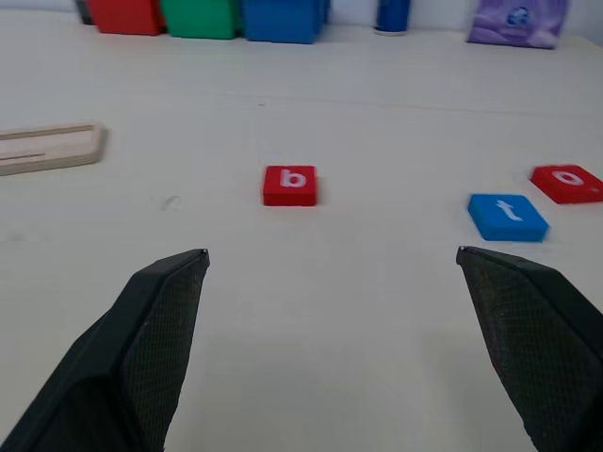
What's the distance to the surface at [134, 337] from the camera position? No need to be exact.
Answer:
6 centimetres
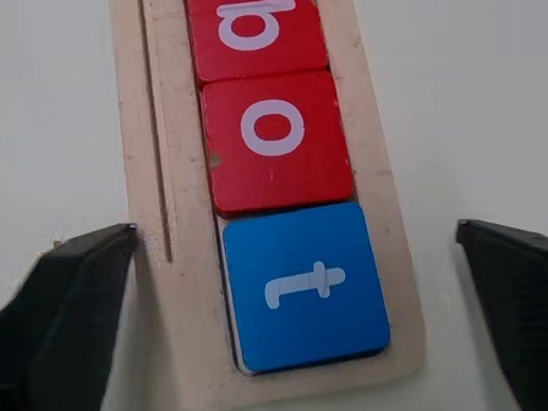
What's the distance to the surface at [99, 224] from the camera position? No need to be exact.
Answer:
11 centimetres
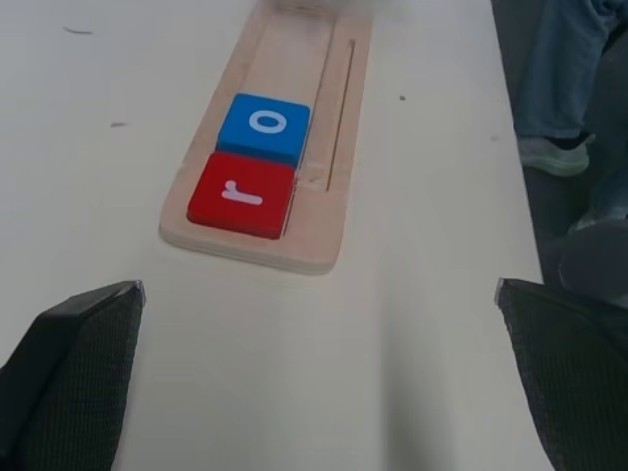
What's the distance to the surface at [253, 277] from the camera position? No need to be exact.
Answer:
17 centimetres
